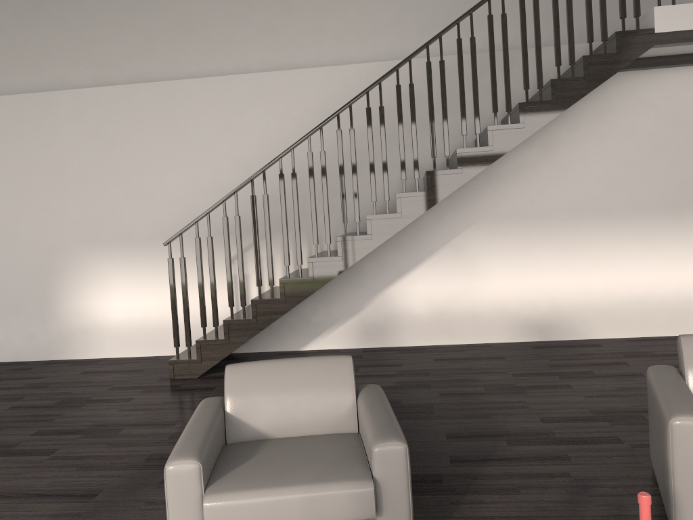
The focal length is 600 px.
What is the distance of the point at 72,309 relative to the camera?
6.73 m

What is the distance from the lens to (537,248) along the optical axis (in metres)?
6.17

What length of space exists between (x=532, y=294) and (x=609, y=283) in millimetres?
775

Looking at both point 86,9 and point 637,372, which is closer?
point 637,372

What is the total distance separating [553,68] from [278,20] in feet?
10.9

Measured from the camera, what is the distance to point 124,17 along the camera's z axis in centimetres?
756

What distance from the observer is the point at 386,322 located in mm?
6362

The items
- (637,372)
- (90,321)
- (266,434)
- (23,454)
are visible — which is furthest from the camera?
(90,321)

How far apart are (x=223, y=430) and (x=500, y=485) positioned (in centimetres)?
142

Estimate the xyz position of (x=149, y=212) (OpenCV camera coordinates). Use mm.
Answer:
(-2160, -262, 6588)

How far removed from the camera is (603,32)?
5078mm

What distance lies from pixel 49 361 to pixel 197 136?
302cm

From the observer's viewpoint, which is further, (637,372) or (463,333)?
(463,333)

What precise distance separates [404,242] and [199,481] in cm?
429

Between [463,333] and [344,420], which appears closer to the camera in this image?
[344,420]

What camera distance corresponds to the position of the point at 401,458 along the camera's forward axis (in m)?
2.32

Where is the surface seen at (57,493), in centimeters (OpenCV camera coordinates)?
(-158, 141, 328)

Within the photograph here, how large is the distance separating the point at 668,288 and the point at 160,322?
535 cm

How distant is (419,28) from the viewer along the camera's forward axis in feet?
23.6

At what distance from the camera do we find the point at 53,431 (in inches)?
170

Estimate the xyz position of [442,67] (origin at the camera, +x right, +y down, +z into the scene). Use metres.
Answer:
(0.84, -1.48, 5.23)

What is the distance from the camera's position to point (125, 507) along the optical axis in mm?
3068

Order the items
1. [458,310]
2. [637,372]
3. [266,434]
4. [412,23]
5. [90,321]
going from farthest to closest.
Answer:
[412,23] → [90,321] → [458,310] → [637,372] → [266,434]
